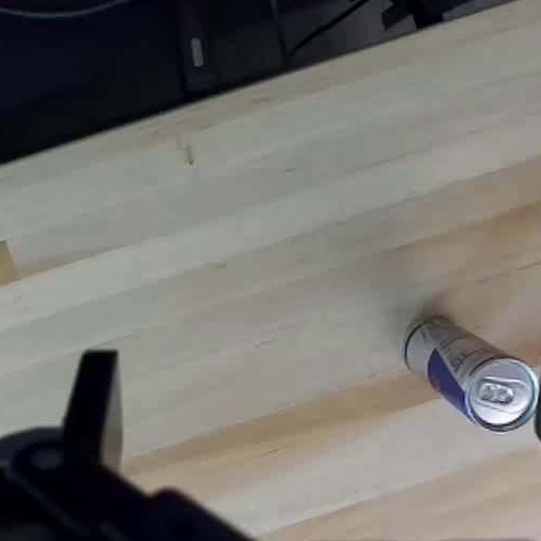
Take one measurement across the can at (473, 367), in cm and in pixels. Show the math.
Physical size ≈ 5.1 cm
Edges: (452, 404), (488, 342)
Apparent size = √((488 − 452)² + (404 − 342)²) = 72 px
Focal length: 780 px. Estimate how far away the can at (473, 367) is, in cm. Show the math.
Depth = focal length × physical size / apparent size = 780 × 5.1 / 72 = 55.2 cm
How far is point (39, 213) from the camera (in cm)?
62.3
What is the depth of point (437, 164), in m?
0.63
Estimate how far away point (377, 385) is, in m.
0.67
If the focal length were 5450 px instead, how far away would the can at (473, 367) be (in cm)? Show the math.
Depth = focal length × physical size / apparent size = 5450 × 5.1 / 72 = 386.0 cm
